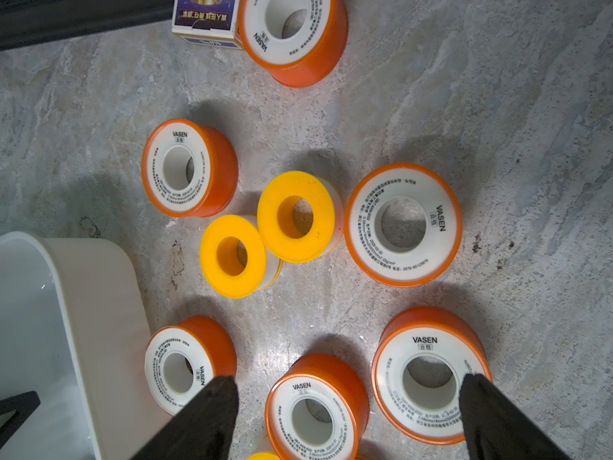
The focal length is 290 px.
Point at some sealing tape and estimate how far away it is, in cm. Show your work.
Location: (197, 195)
Edges: (141, 168), (237, 168)
Size in the image = 237 − 141 = 96 px
Actual size ≈ 7.6 cm
Depth = focal length × actual size / size in the image = 290 × 7.6 / 96 = 23.0 cm
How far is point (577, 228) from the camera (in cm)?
16.2
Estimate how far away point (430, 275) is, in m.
0.165
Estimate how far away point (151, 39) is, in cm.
24.1
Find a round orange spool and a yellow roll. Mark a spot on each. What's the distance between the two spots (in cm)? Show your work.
Round orange spool: at (299, 59), depth ≈ 17.9 cm
Yellow roll: at (233, 279), depth ≈ 20.6 cm
Difference across the image ≈ 14.3 cm
Depth difference = 20.6 − 17.9 = 2.7 cm
Total distance = √(difference across the image² + depth difference²) = √(14.3² + 2.7²) = 14.6 cm
